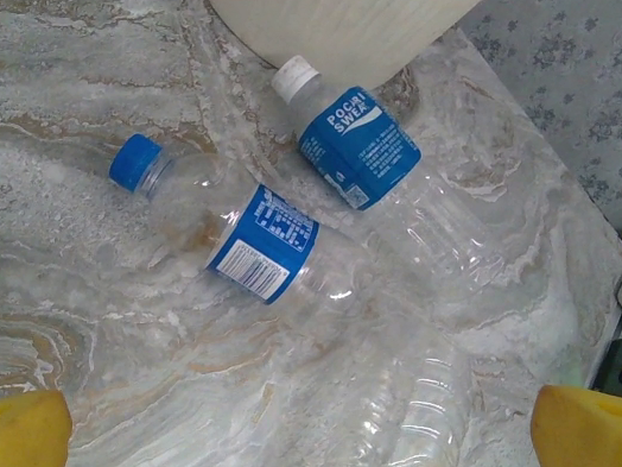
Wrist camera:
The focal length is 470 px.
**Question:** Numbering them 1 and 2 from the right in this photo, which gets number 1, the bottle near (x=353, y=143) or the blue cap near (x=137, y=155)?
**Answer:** the bottle

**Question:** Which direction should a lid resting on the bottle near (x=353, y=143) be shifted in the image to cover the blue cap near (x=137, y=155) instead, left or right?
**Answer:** left

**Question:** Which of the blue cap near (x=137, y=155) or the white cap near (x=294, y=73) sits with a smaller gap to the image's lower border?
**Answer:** the blue cap

